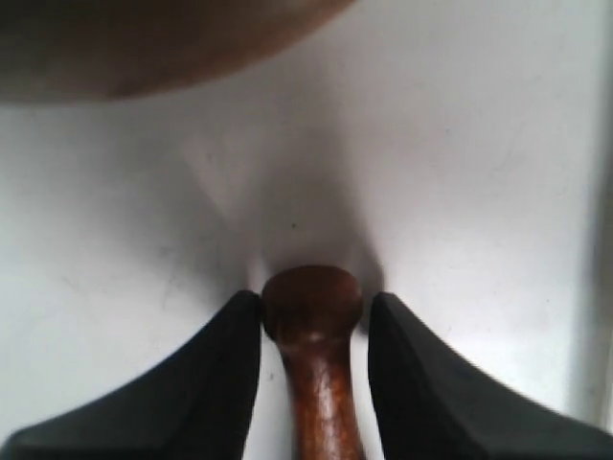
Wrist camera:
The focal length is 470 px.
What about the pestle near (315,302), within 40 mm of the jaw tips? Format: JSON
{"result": true}
